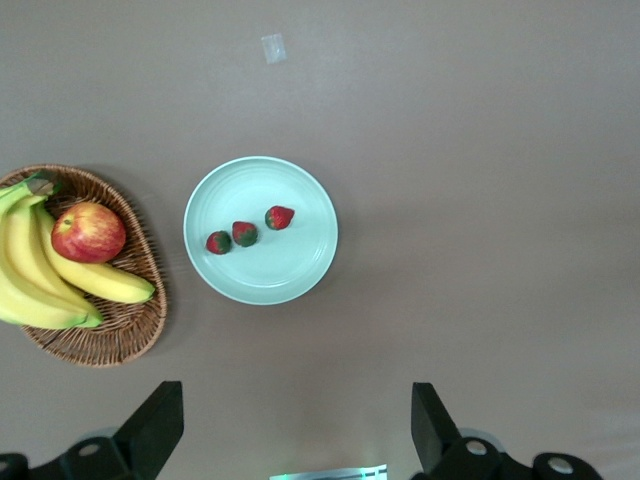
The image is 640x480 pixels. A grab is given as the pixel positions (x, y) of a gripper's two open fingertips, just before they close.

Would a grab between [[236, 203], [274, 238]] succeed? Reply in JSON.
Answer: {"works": false, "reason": "slips"}

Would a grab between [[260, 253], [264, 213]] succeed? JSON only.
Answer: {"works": false, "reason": "slips"}

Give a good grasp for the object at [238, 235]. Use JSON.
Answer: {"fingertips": [[225, 220], [265, 242]]}

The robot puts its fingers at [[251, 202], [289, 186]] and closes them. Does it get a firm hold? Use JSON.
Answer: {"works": false, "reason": "misses"}

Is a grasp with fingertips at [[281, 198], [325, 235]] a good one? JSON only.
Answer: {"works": false, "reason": "slips"}

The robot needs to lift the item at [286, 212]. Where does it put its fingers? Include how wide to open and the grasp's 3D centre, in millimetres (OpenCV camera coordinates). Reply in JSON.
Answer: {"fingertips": [[260, 208], [298, 224]], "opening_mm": 54, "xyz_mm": [-57, -37, 508]}

